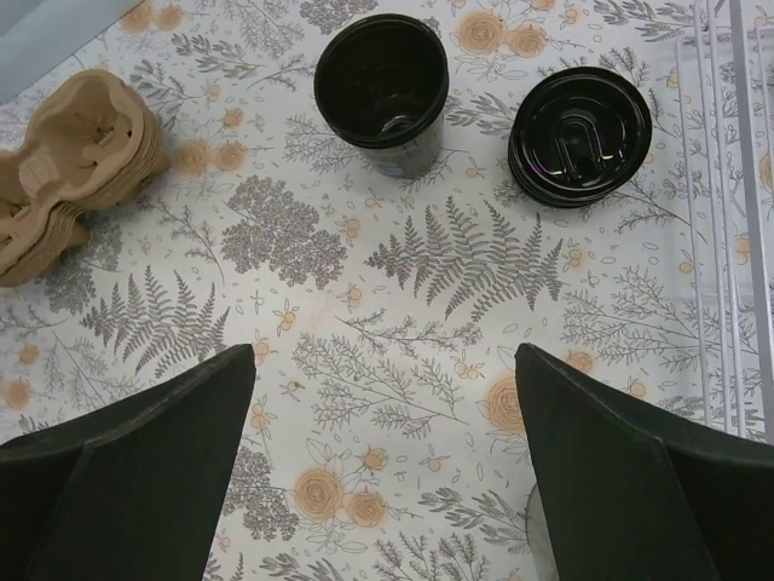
With the wrist camera held in place, toward which side should the brown pulp cup carrier be moved to centre it horizontally in the image?
A) left
B) right
B

quick one: does the black cup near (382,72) move right or left to get to the brown pulp cup carrier?
A) right
B) left
B

moving the gripper 45 cm forward: do the fingertips end up short of the black cup?
A) Yes
B) No
B

